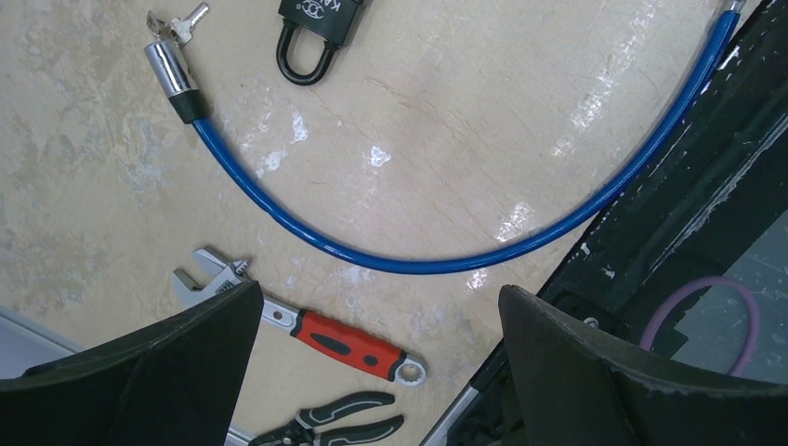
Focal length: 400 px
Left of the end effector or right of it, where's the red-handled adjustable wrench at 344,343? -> left
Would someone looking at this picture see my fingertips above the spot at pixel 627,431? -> yes
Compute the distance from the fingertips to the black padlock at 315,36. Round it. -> 9 in
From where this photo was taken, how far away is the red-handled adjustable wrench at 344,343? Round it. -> 15 in
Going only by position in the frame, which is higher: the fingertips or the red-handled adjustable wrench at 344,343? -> the fingertips
